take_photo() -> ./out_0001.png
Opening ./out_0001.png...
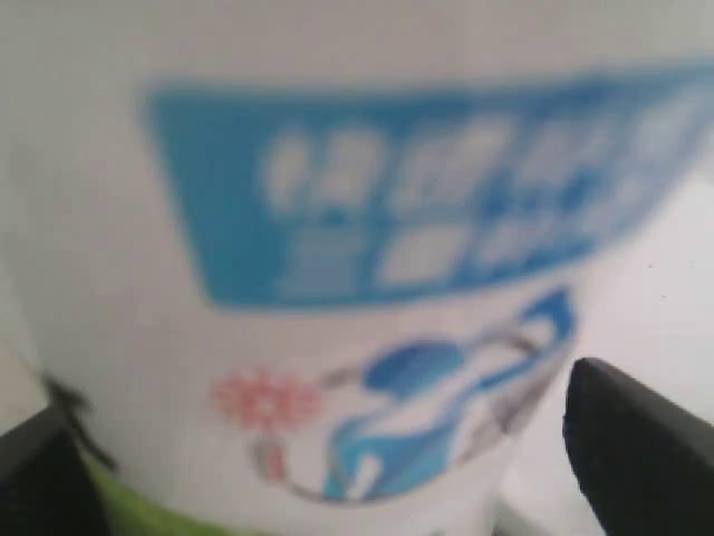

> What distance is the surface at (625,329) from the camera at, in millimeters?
about 171 mm
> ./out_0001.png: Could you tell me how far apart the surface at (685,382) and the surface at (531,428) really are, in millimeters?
about 51 mm
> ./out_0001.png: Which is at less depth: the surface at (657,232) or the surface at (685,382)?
the surface at (685,382)
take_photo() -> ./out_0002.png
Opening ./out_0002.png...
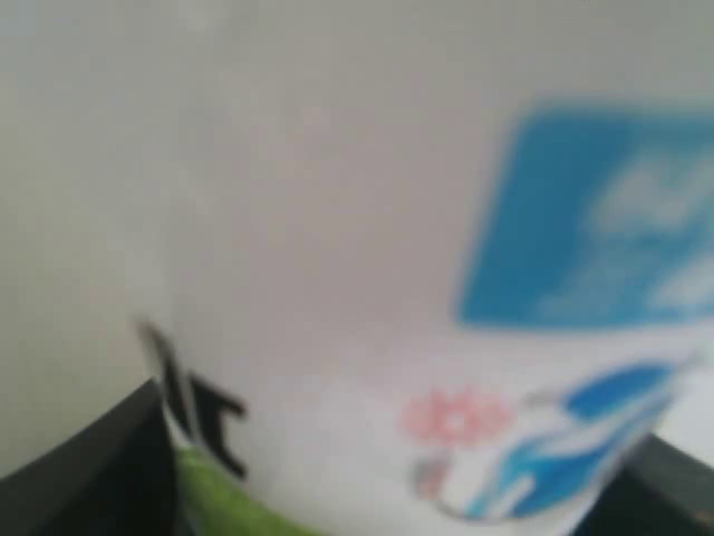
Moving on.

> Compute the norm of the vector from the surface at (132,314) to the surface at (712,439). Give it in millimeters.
about 184 mm
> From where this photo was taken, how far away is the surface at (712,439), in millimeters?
about 177 mm
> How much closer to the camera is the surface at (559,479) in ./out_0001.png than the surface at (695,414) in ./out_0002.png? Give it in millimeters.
46 mm
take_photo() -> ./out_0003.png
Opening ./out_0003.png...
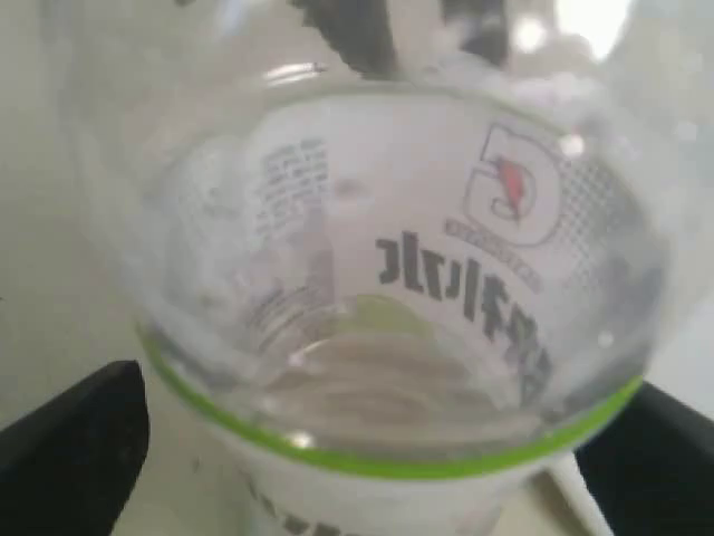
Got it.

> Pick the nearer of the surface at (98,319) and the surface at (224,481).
the surface at (224,481)
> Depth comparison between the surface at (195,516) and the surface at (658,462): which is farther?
the surface at (195,516)
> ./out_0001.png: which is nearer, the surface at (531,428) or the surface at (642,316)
the surface at (531,428)
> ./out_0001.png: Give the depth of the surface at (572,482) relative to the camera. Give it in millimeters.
about 136 mm
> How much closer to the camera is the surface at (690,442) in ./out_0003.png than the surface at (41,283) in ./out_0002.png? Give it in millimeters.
87 mm
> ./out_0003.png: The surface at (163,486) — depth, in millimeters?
about 185 mm
